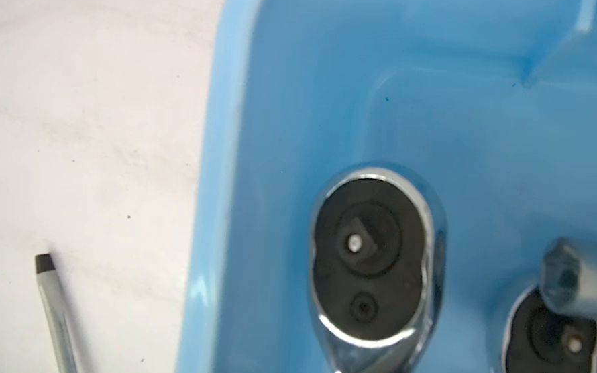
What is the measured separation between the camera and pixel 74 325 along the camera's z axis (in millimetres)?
175

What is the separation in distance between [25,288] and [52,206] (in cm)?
3.0

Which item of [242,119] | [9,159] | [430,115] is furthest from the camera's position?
[9,159]

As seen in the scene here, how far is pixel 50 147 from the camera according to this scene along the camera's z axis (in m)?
0.175

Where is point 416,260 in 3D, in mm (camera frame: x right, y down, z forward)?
(21, 12, 77)

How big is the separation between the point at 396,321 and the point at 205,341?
31mm

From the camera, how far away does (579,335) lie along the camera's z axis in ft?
0.335

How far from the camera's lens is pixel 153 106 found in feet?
0.526

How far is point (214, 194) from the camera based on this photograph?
0.239ft

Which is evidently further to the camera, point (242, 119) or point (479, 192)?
point (479, 192)

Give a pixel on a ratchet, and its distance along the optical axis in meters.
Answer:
[376,260], 0.079 meters

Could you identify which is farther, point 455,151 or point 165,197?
point 165,197

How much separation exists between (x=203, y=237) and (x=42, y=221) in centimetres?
12.8

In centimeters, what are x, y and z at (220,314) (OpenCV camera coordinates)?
(-1.2, 1.9, 7.4)

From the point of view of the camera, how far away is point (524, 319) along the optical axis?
0.106 m

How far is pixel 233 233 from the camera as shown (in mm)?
74

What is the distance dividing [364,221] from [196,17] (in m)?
0.104

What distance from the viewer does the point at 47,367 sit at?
180 millimetres
